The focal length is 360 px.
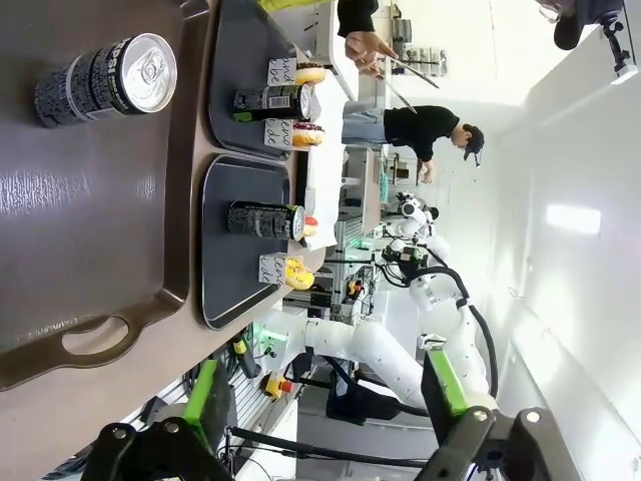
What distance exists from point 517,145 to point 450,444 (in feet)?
15.955

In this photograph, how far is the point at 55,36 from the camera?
0.204 meters

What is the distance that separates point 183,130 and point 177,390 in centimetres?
53.3

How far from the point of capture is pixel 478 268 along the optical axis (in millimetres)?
4789

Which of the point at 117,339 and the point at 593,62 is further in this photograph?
the point at 593,62

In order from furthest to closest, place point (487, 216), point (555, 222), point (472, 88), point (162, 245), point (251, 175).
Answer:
point (487, 216)
point (472, 88)
point (555, 222)
point (251, 175)
point (162, 245)

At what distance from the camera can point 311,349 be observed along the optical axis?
109.0cm

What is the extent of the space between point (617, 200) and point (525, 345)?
206.2cm

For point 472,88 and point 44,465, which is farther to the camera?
point 472,88

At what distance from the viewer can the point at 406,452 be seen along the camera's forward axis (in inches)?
141.55

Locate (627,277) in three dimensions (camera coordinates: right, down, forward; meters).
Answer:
(2.009, 0.208, 1.762)

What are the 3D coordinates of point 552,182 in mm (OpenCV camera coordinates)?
(2331, -628, 3106)

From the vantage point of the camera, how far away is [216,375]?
0.123m

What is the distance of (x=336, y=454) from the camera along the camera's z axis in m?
0.700

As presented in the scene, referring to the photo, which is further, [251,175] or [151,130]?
[251,175]

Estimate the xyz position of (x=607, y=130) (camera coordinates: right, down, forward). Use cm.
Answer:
(217.9, -87.0, 204.3)

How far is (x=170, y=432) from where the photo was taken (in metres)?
0.095

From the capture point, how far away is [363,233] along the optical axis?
119.73 inches

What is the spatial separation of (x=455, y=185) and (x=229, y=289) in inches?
181.90

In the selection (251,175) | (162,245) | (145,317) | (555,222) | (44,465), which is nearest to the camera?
(44,465)

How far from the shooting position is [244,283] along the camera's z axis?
62.7 cm

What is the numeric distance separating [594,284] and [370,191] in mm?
2003

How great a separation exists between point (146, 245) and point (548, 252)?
3.703 metres
